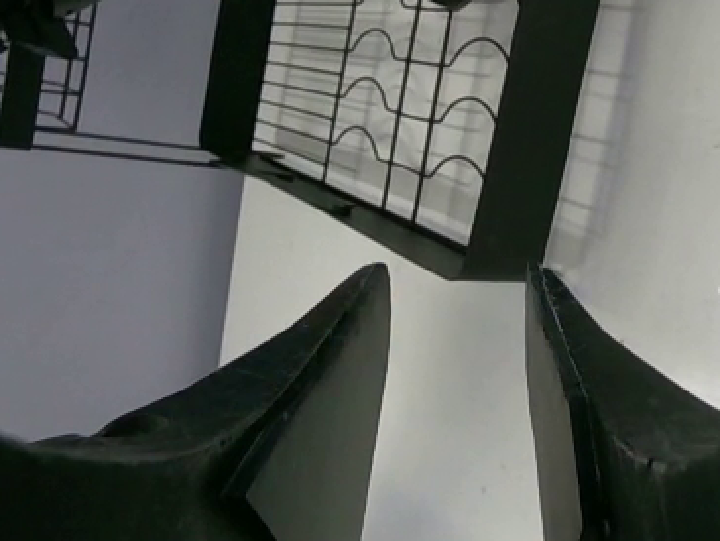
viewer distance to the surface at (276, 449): 80 millimeters
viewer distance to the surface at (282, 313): 708 millimeters
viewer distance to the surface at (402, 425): 544 millimeters
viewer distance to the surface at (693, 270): 341 millimeters
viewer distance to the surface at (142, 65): 756 millimeters
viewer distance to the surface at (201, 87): 786 millimeters
